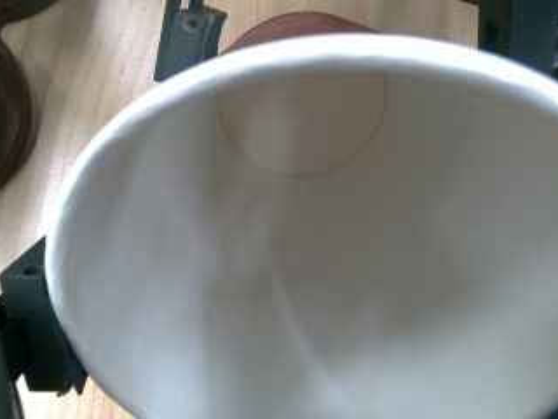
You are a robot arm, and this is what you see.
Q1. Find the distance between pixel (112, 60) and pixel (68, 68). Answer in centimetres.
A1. 2.1

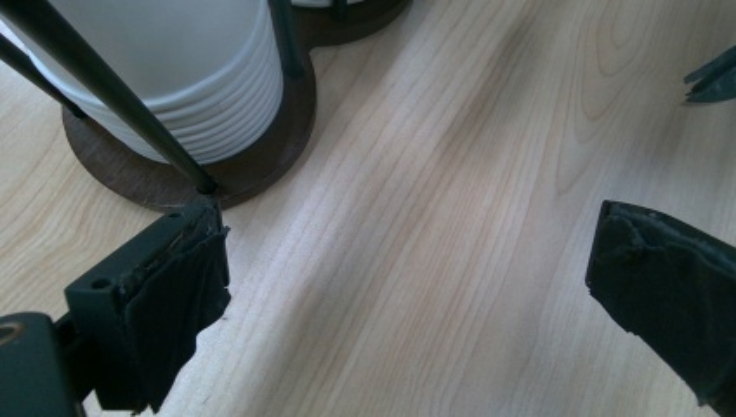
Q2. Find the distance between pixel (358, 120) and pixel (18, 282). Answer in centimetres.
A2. 15.5

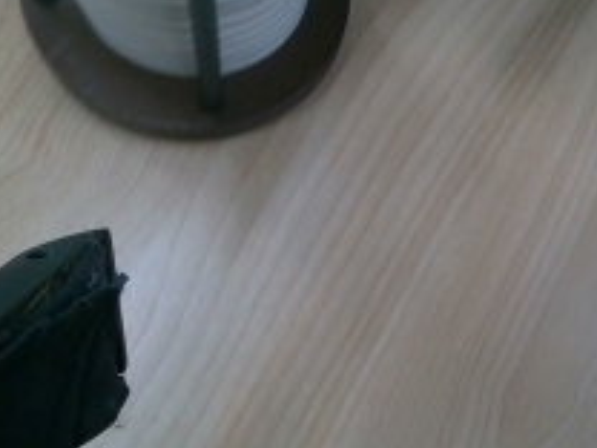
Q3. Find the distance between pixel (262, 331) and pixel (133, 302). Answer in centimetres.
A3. 4.0

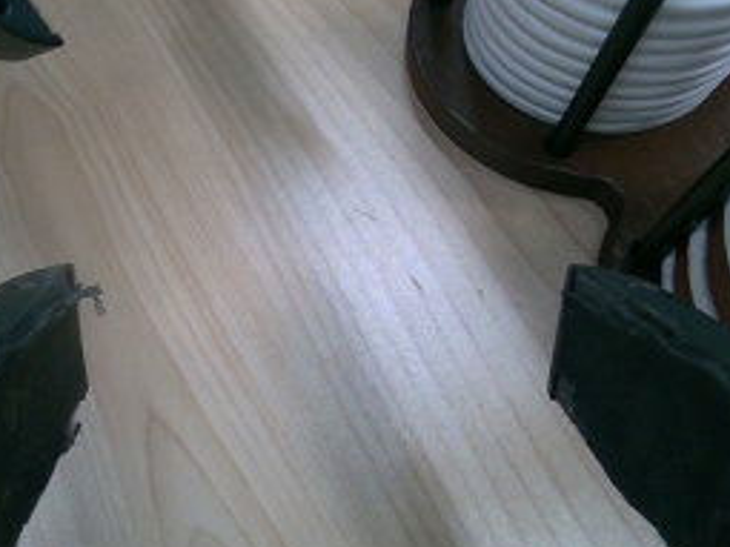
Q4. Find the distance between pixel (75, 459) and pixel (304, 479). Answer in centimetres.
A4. 5.9

